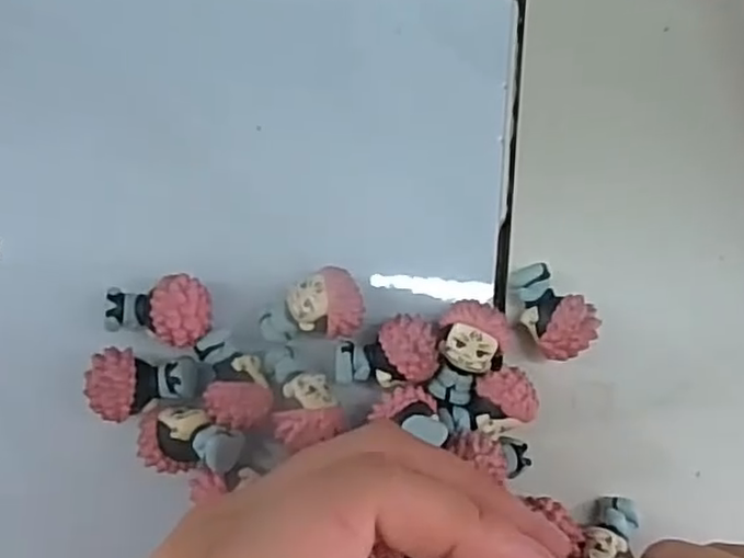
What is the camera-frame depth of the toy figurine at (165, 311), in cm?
21.4
